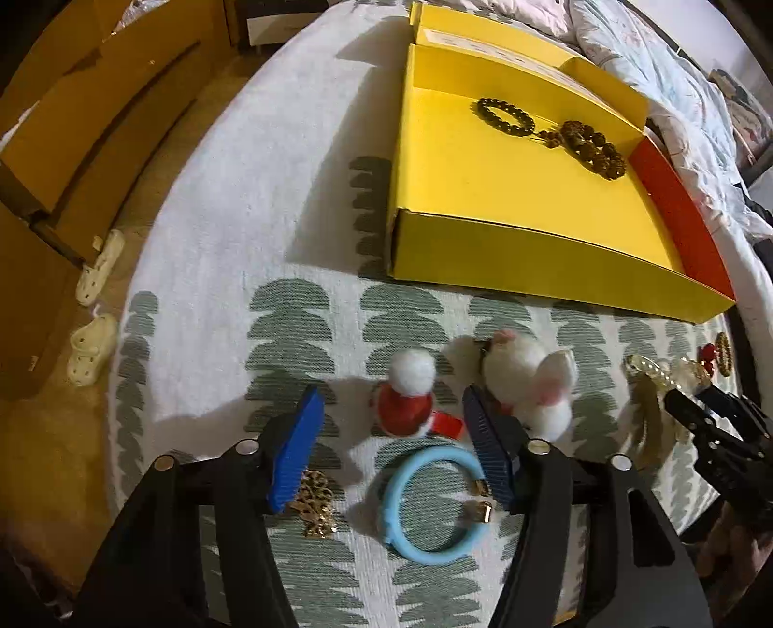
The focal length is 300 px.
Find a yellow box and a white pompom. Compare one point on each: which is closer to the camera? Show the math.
Yellow box: pixel (487, 208), depth: about 19.1 cm
White pompom: pixel (411, 369), depth: about 8.6 cm
Compare the depths: 8.6 < 19.1
Closer: white pompom
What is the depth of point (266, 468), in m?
0.068
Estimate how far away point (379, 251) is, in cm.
17.3
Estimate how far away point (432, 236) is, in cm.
12.8
